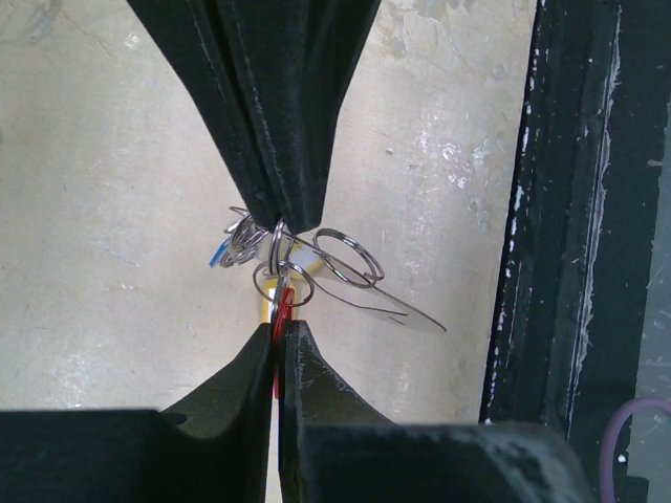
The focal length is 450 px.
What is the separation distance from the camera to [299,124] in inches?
3.40

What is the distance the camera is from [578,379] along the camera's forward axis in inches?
13.29

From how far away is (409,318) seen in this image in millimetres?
328

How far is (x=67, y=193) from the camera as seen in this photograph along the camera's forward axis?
296 mm

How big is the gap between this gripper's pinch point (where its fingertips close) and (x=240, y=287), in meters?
0.17

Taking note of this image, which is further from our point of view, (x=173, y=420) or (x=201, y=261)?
(x=201, y=261)

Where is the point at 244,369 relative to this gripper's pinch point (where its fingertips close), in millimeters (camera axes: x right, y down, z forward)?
(-4, 1, -48)

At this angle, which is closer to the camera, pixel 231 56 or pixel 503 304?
pixel 231 56

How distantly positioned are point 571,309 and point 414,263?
0.404ft

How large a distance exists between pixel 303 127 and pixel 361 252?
240 mm

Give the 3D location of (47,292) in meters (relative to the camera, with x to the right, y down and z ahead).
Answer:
(-0.194, 0.028, 0.289)

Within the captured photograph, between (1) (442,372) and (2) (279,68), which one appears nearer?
(2) (279,68)

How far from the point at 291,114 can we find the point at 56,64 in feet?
1.00

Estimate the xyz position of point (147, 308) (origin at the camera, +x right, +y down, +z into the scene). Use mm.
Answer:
(-129, 39, 299)

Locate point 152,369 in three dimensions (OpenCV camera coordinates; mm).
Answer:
(-124, 80, 297)

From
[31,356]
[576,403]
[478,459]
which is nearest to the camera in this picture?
[478,459]

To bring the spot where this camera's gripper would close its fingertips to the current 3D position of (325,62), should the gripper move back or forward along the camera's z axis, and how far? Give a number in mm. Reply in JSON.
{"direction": "back", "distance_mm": 55}

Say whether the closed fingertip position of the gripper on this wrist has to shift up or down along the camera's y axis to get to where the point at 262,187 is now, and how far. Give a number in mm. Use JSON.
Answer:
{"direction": "up", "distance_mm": 39}

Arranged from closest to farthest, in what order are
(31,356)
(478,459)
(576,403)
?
(478,459) < (31,356) < (576,403)

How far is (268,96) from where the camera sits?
78 millimetres

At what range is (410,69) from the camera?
0.34m

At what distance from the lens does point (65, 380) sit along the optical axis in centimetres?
28.7

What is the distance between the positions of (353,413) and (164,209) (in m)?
0.26

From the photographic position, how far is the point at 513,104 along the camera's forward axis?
354mm

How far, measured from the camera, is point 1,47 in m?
0.30

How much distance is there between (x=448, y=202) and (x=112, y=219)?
9.44 inches

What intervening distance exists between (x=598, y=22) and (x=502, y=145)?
0.419 ft
